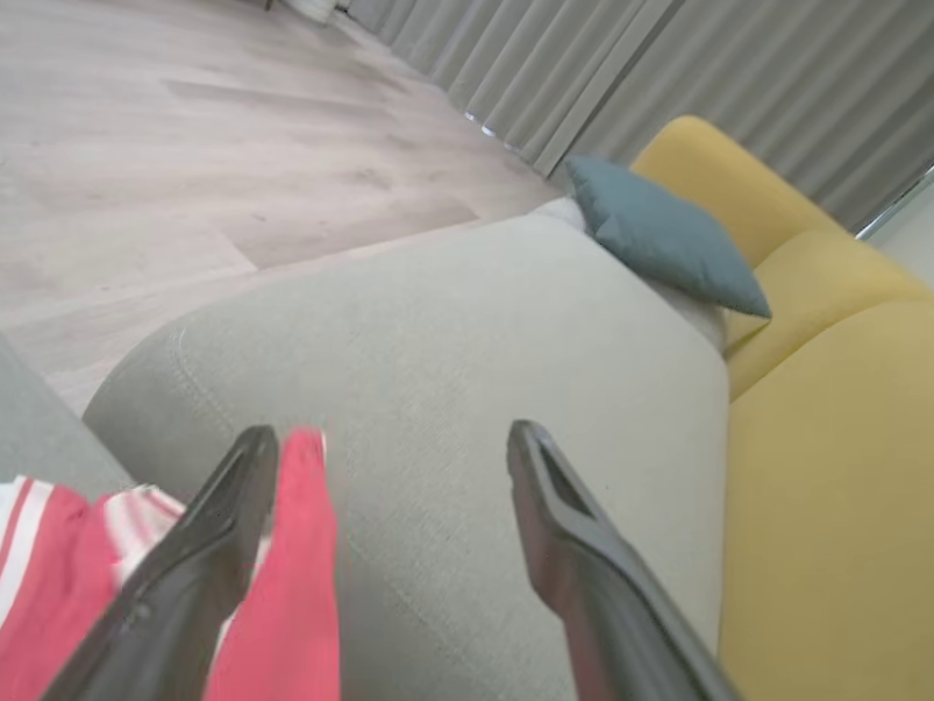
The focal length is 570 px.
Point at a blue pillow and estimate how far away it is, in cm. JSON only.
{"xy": [662, 238], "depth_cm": 128.4}
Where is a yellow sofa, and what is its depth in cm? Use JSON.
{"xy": [918, 512], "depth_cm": 50.3}
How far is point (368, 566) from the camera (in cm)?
39.7
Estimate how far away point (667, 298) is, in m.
1.278
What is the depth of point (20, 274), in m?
0.839
